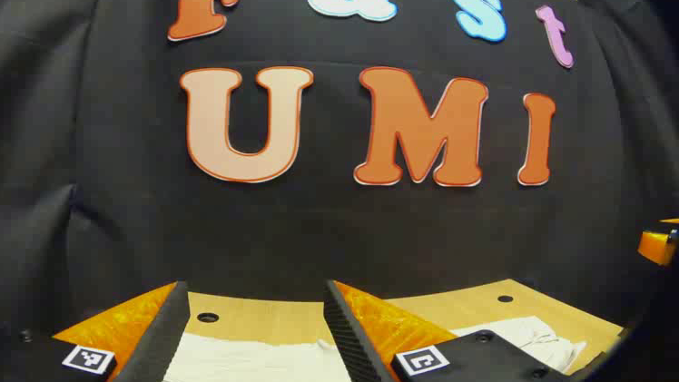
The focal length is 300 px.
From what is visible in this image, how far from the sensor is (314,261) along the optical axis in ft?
2.44

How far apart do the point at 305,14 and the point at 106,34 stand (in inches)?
22.37

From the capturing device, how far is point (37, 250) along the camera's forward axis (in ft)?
1.28

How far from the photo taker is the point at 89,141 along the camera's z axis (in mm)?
514

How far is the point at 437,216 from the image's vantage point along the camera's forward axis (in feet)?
2.54

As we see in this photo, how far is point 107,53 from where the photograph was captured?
502 mm

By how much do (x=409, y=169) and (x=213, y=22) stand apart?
674mm

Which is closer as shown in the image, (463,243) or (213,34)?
(213,34)

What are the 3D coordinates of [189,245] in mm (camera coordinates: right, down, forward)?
(-376, 170, 665)

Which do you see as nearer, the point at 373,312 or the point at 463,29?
the point at 373,312

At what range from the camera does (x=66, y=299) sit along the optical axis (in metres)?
0.47

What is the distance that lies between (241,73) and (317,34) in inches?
9.05

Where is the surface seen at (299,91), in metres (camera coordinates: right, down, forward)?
(-0.089, -0.271, 0.655)

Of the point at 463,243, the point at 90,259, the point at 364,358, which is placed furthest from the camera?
the point at 463,243

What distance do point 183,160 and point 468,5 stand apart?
3.265 feet

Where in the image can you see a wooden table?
(267, 318)

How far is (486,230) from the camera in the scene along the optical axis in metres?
0.82

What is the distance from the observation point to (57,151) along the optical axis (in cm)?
44.7
